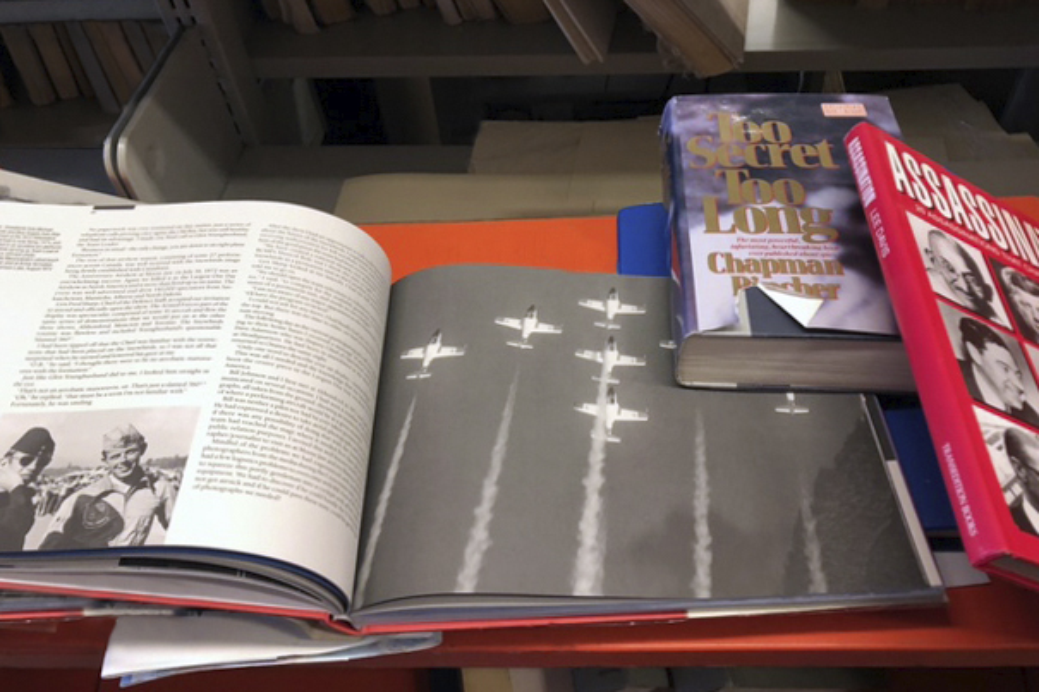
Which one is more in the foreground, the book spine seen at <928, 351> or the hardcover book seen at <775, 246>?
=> book spine
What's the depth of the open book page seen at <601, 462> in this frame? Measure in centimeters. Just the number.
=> 73.2
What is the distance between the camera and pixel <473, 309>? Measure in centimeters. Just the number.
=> 82.0
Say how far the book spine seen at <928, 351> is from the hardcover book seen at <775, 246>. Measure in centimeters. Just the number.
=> 13.9
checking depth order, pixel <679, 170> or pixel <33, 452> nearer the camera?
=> pixel <33, 452>
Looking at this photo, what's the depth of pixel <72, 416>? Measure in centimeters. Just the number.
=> 70.1
